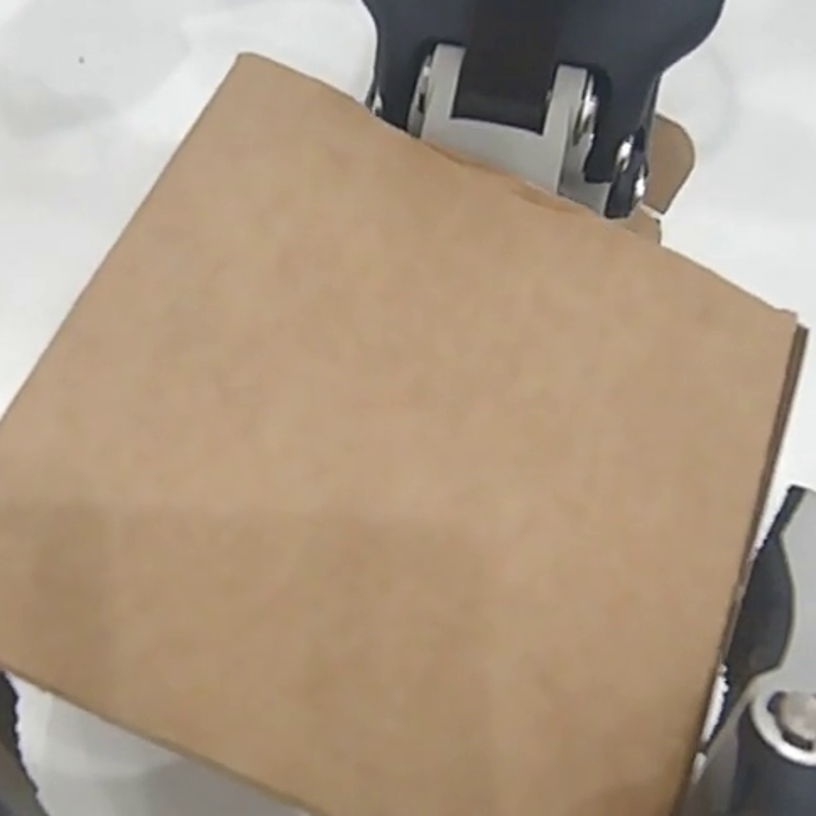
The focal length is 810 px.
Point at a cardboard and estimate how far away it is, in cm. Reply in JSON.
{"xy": [377, 480], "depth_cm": 9.4}
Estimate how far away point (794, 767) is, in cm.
7.7
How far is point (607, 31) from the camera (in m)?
0.095
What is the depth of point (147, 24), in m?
0.206
